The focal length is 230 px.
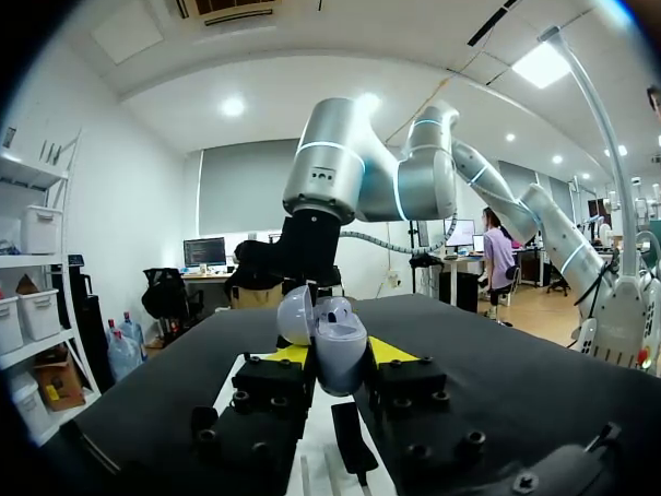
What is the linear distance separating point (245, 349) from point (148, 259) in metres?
2.392

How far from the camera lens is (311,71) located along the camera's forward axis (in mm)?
1533

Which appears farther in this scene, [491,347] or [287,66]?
[287,66]

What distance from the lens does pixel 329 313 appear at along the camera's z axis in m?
0.119

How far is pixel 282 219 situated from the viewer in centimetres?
284.3

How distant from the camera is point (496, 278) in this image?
1.739 metres

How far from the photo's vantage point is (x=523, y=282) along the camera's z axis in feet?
10.000

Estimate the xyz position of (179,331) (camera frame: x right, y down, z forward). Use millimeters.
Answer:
(-1482, 803, 1789)

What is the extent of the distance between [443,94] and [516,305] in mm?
2627

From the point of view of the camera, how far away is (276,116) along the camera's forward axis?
223.2 cm

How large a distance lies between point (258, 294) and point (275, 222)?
143.9 cm

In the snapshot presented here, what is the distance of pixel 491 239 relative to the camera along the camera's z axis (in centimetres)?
179.6

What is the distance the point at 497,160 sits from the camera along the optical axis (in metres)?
3.172

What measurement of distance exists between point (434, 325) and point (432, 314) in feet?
0.238

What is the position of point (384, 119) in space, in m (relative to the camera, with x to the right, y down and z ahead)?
(0.630, -1.552, 2.414)

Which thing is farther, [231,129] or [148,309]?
[231,129]

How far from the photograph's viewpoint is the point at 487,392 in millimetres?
175

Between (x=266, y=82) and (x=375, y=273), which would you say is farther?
(x=375, y=273)

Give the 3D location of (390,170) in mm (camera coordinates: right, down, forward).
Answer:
(91, -118, 329)

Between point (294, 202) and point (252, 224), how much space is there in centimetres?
271.5

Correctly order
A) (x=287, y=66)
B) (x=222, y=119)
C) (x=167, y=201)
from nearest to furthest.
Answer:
(x=287, y=66) < (x=222, y=119) < (x=167, y=201)

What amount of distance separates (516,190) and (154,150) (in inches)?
222.16

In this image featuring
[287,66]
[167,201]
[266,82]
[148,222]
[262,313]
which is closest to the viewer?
[262,313]
